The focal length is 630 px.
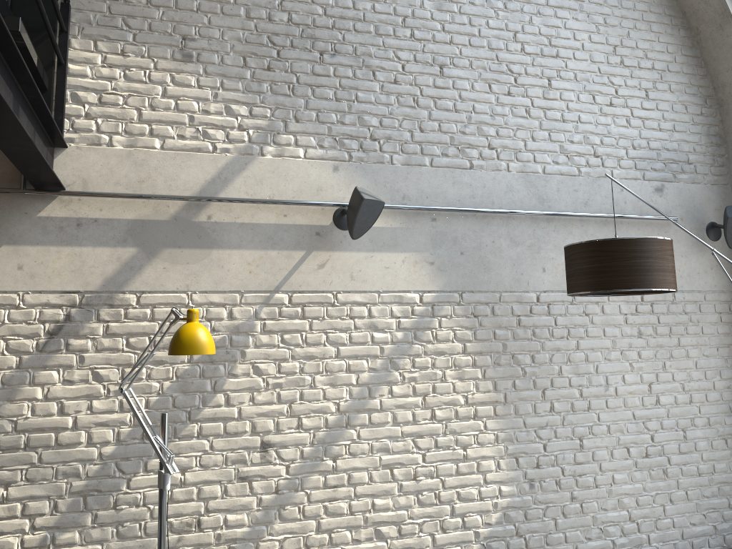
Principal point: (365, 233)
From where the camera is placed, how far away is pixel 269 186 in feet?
12.0

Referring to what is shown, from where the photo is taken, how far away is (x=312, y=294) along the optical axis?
365cm

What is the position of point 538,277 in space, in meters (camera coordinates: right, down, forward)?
(1.12, 0.28, 4.12)

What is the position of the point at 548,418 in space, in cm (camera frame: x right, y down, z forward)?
(115, 117, 399)

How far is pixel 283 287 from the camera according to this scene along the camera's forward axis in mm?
3605

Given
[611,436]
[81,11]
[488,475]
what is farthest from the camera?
[611,436]

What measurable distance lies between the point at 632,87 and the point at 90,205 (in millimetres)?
3743

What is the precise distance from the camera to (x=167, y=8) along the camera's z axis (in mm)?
3654

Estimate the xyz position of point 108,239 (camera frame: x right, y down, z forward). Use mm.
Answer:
(-1370, 34, 3363)

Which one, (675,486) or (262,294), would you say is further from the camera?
(675,486)

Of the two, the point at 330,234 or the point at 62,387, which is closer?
the point at 62,387

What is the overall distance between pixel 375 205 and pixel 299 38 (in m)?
1.19

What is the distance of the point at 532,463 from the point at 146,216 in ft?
8.93

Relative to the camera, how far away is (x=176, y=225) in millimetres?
3481

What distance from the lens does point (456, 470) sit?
148 inches

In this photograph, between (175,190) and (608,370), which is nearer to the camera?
(175,190)

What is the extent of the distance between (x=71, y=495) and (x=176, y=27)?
2.56m

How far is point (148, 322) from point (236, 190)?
0.87 metres

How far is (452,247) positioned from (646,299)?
1.48m

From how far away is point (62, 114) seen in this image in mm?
3344

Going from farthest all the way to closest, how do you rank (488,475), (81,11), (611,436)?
(611,436) > (488,475) > (81,11)

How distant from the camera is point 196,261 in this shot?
3.48 metres

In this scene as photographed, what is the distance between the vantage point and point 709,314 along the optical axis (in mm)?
4493
